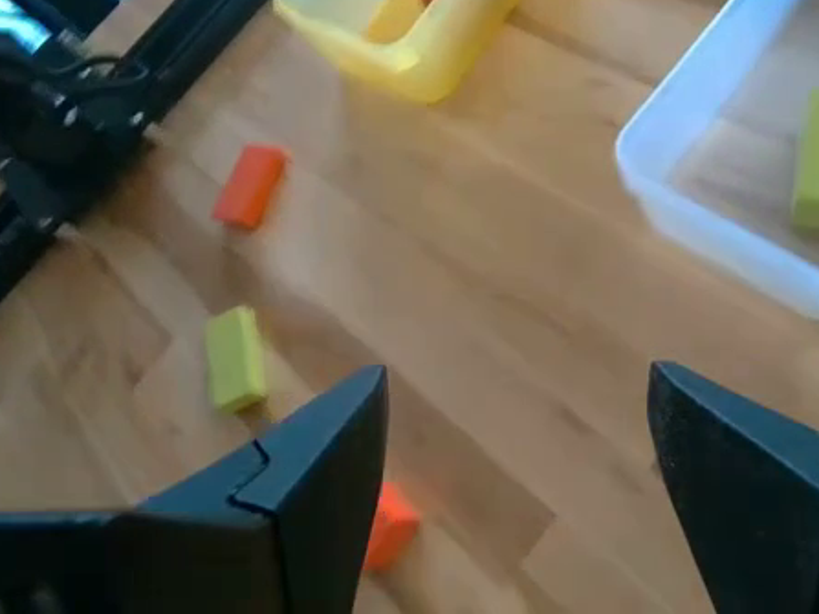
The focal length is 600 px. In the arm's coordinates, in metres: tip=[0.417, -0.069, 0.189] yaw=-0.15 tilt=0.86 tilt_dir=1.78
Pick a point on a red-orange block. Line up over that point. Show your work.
Red-orange block: pixel (259, 173)
Spot straight below the gripper: (648, 490)
Gap right in the image ≈ -0.239 m
Gap up in the image ≈ 0.222 m
Image right, in the arm's axes = (cos(yaw), sin(yaw)) = (cos(-0.15), sin(-0.15)) = (0.989, -0.149)
Image up, in the arm's axes = (-sin(yaw), cos(yaw)) = (0.149, 0.989)
Move = gap right * image right + gap up * image up = -0.239 * (0.989, -0.149) + 0.222 * (0.149, 0.989) = (-0.203, 0.255) m
Goal = tip + move = (0.417, -0.069) + (-0.203, 0.255) = (0.214, 0.186) m
Distance to move = sqrt((-0.203)^2 + 0.255^2) = 0.326 m
Lined up before the move (within 0.02 m)? 0.326 >= 0.02, so no
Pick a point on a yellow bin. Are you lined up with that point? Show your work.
Yellow bin: pixel (438, 28)
Spot straight below the gripper: (648, 490)
Gap right in the image ≈ -0.085 m
Gap up in the image ≈ 0.268 m
Image right, in the arm's axes = (cos(yaw), sin(yaw)) = (cos(-0.15), sin(-0.15)) = (0.989, -0.149)
Image up, in the arm's axes = (-sin(yaw), cos(yaw)) = (0.149, 0.989)
Move = gap right * image right + gap up * image up = -0.085 * (0.989, -0.149) + 0.268 * (0.149, 0.989) = (-0.044, 0.278) m
Goal = tip + move = (0.417, -0.069) + (-0.044, 0.278) = (0.373, 0.209) m
Distance to move = sqrt((-0.044)^2 + 0.278^2) = 0.281 m
Lined up (within 0.02 m)? 0.281 >= 0.02, so no
